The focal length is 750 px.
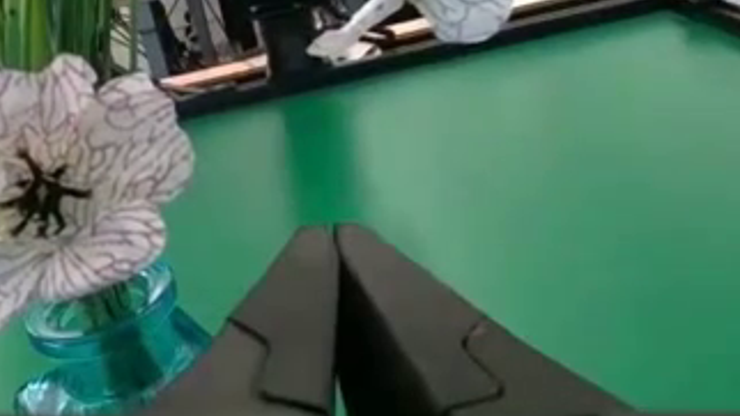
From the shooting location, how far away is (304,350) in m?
0.070

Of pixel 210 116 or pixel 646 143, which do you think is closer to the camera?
pixel 646 143

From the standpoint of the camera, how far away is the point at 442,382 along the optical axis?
0.221 feet

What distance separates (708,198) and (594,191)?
0.196 feet

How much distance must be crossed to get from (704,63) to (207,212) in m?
0.406

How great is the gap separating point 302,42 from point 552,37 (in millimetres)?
244

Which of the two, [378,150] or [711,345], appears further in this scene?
[378,150]

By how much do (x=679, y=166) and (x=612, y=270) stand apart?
118mm

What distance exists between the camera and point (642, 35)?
2.330 feet

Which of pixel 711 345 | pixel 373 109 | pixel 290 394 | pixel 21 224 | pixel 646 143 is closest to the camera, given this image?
pixel 290 394

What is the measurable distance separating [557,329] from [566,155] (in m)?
0.180

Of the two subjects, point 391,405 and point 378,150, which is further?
point 378,150

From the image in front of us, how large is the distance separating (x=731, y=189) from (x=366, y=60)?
0.378 m

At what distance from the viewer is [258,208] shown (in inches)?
20.83

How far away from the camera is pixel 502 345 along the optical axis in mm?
75

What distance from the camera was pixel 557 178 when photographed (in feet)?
1.647

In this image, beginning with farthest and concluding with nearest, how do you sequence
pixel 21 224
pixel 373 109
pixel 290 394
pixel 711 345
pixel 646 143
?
1. pixel 373 109
2. pixel 646 143
3. pixel 711 345
4. pixel 21 224
5. pixel 290 394

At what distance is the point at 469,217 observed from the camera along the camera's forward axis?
47.5cm

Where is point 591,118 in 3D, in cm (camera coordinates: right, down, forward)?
(15.8, -6.7, 57.0)

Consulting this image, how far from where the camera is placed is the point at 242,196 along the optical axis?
548 millimetres

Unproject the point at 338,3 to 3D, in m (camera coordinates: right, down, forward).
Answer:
(-0.032, -0.205, 0.738)

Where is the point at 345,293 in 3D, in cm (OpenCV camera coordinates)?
(-0.3, 1.0, 9.1)

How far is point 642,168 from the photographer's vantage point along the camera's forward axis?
495 mm
